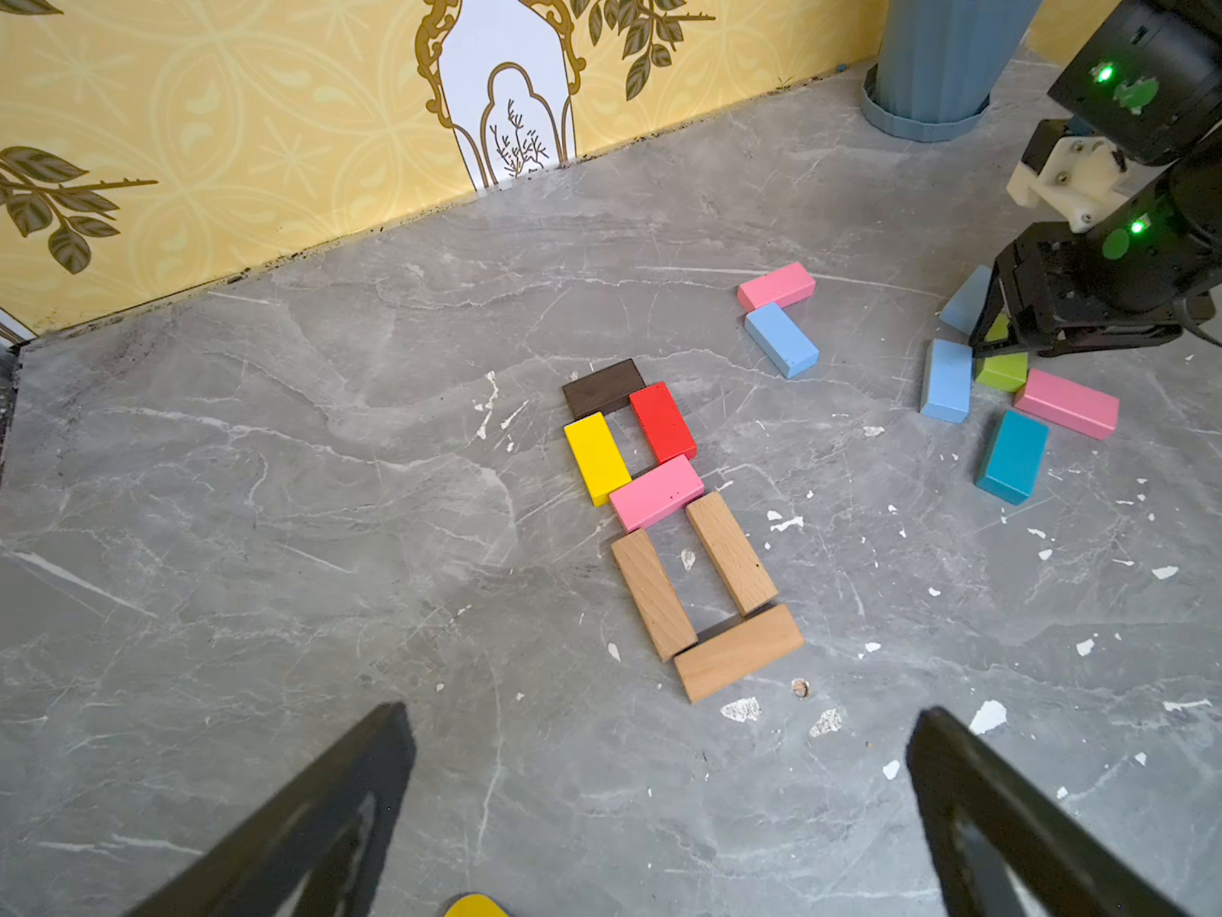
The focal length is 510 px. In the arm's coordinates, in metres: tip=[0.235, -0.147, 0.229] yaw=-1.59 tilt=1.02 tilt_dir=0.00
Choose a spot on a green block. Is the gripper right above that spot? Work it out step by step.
Green block: pixel (1000, 371)
Going straight down, the gripper lands at: (663, 764)
Error right in the image ≈ 0.252 m
Error up in the image ≈ 0.234 m
Image right, in the arm's axes = (cos(yaw), sin(yaw)) = (cos(-1.59), sin(-1.59)) = (-0.019, -1.000)
Image up, in the arm's axes = (-sin(yaw), cos(yaw)) = (1.000, -0.019)
Move = error right × image right + error up × image up = 0.252 × (-0.019, -1.000) + 0.234 × (1.000, -0.019) = (0.229, -0.256) m
Goal = tip + move = (0.235, -0.147) + (0.229, -0.256) = (0.464, -0.403) m
Length of the move = √(0.229² + (-0.256)²) = 0.343 m
Lined up (within 0.02 m)? 0.343 ≥ 0.02, so no
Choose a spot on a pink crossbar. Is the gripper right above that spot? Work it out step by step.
Pink crossbar: pixel (1051, 399)
Going straight down, the gripper lands at: (663, 764)
Error right in the image ≈ 0.280 m
Error up in the image ≈ 0.210 m
Image right, in the arm's axes = (cos(yaw), sin(yaw)) = (cos(-1.59), sin(-1.59)) = (-0.019, -1.000)
Image up, in the arm's axes = (-sin(yaw), cos(yaw)) = (1.000, -0.019)
Move = error right × image right + error up × image up = 0.280 × (-0.019, -1.000) + 0.210 × (1.000, -0.019) = (0.205, -0.284) m
Goal = tip + move = (0.235, -0.147) + (0.205, -0.284) = (0.440, -0.431) m
Length of the move = √(0.205² + (-0.284)²) = 0.350 m
Lined up (within 0.02 m)? 0.350 ≥ 0.02, so no
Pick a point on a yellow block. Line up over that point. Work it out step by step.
Yellow block: pixel (593, 444)
Going straight down, the gripper lands at: (663, 764)
Error right in the image ≈ -0.049 m
Error up in the image ≈ 0.185 m
Image right, in the arm's axes = (cos(yaw), sin(yaw)) = (cos(-1.59), sin(-1.59)) = (-0.019, -1.000)
Image up, in the arm's axes = (-sin(yaw), cos(yaw)) = (1.000, -0.019)
Move = error right × image right + error up × image up = -0.049 × (-0.019, -1.000) + 0.185 × (1.000, -0.019) = (0.186, 0.045) m
Goal = tip + move = (0.235, -0.147) + (0.186, 0.045) = (0.421, -0.102) m
Length of the move = √(0.186² + 0.045²) = 0.191 m
Lined up to begin with (within 0.02 m)? 0.191 ≥ 0.02, so no
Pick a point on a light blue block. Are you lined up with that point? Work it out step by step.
Light blue block: pixel (776, 332)
Going straight down, the gripper lands at: (663, 764)
Error right in the image ≈ 0.094 m
Error up in the image ≈ 0.278 m
Image right, in the arm's axes = (cos(yaw), sin(yaw)) = (cos(-1.59), sin(-1.59)) = (-0.019, -1.000)
Image up, in the arm's axes = (-sin(yaw), cos(yaw)) = (1.000, -0.019)
Move = error right × image right + error up × image up = 0.094 × (-0.019, -1.000) + 0.278 × (1.000, -0.019) = (0.276, -0.099) m
Goal = tip + move = (0.235, -0.147) + (0.276, -0.099) = (0.511, -0.246) m
Length of the move = √(0.276² + (-0.099)²) = 0.293 m
Lined up (within 0.02 m)? 0.293 ≥ 0.02, so no
